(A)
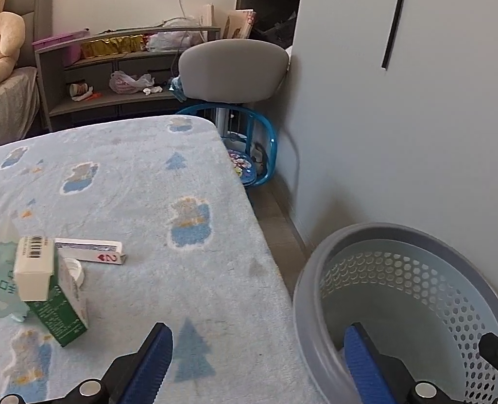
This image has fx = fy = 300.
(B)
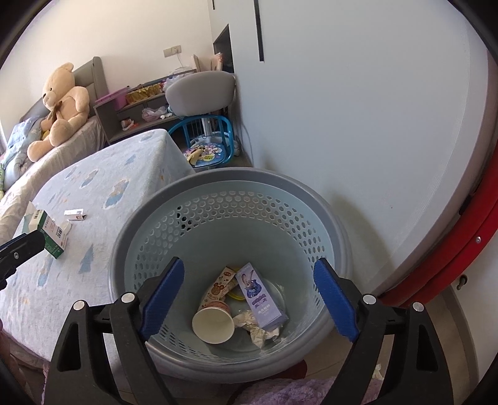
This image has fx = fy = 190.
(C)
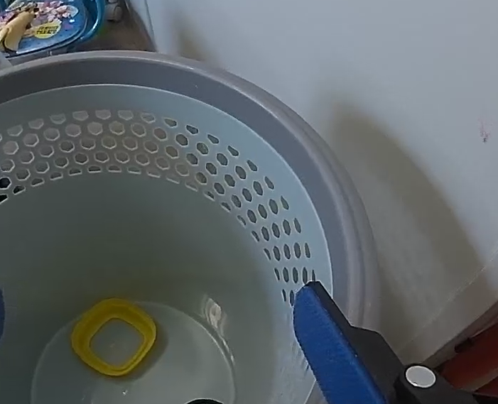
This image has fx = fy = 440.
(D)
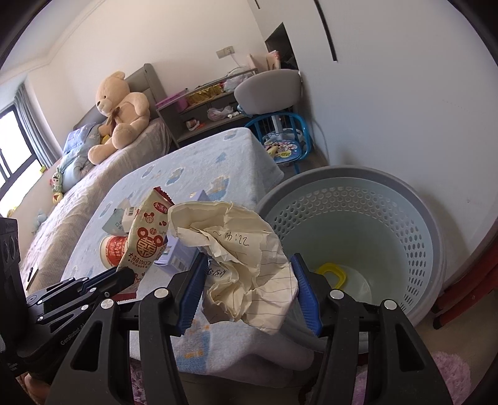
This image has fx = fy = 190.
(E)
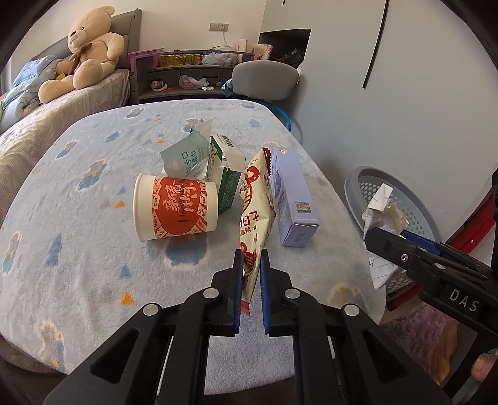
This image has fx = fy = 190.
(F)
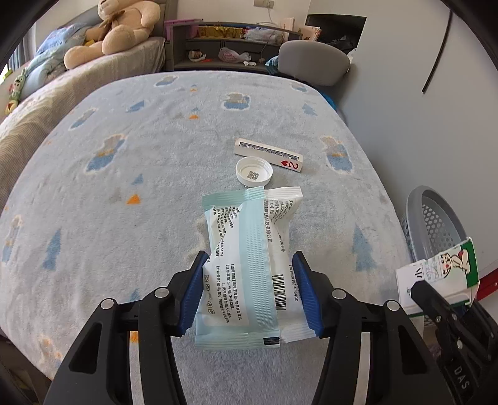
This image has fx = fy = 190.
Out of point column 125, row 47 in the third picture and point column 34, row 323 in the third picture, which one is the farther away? point column 125, row 47 in the third picture
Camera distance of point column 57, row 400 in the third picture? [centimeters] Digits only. 34.4
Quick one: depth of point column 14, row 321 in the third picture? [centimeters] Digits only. 31.8
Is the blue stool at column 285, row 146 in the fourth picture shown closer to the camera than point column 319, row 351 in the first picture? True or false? false
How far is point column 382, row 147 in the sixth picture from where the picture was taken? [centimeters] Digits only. 57.3
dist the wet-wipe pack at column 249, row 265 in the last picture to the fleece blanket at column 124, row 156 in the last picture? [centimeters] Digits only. 22.5
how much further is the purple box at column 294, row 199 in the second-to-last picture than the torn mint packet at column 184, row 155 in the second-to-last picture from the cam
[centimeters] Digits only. 3.0
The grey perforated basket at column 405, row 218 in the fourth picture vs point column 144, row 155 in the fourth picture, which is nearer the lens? grey perforated basket at column 405, row 218 in the fourth picture
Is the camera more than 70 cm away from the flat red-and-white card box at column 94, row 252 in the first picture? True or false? false
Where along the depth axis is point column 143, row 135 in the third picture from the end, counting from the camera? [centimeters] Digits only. 125.9
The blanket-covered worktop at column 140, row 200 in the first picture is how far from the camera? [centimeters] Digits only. 35.8
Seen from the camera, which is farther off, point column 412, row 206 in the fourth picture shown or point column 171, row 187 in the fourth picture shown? point column 171, row 187 in the fourth picture shown
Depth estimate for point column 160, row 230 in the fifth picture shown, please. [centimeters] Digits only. 16.5
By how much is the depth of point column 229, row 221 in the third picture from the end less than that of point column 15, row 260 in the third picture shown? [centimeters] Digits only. 18.2
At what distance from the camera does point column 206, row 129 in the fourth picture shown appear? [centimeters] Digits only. 133.2
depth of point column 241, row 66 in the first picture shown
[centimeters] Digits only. 88.9
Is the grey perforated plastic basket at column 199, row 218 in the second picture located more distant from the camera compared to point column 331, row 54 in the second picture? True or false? true
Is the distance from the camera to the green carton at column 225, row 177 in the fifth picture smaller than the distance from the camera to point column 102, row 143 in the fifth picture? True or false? true
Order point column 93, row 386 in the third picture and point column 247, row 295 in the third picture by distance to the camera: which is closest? point column 247, row 295 in the third picture
